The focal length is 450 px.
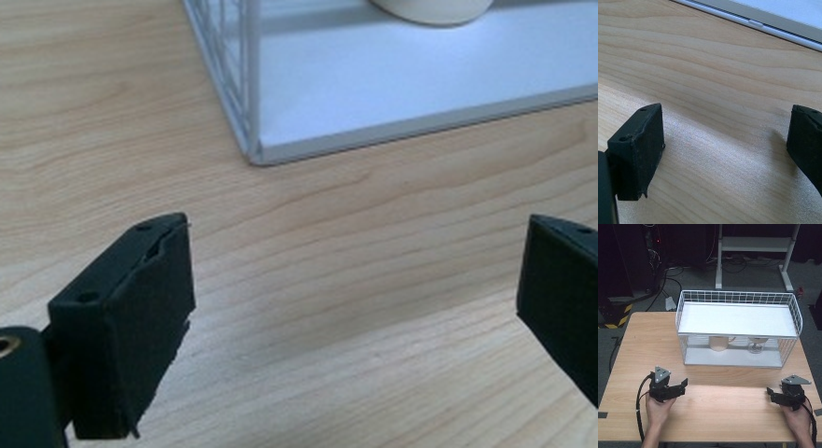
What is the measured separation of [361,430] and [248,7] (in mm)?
141

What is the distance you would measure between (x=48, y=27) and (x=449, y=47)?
0.736ft

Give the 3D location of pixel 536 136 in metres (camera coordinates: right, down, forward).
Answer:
(0.125, -0.046, 0.234)

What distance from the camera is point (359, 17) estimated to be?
0.847 feet

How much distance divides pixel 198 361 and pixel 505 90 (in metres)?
0.20

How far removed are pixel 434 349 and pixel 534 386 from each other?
1.43 inches

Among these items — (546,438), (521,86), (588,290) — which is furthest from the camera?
(521,86)

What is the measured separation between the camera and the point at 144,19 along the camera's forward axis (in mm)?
266

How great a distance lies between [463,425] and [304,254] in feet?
0.27

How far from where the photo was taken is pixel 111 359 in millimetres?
66

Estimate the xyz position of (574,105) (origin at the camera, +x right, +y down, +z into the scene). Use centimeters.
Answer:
(15.8, -6.8, 25.3)

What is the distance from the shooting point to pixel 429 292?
17.4cm

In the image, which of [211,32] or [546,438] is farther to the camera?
[211,32]

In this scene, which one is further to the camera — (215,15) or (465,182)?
(215,15)

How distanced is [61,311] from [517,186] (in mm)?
203

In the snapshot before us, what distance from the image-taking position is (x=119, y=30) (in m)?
0.26

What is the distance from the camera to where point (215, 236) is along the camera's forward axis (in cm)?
18.2

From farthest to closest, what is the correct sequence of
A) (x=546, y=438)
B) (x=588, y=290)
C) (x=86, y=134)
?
(x=86, y=134), (x=546, y=438), (x=588, y=290)

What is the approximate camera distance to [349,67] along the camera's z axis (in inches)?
9.07

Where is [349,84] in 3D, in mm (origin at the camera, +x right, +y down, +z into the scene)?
(25, -69, 222)

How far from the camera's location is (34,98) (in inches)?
8.63

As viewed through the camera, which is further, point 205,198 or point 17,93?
point 17,93

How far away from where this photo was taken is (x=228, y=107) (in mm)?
220
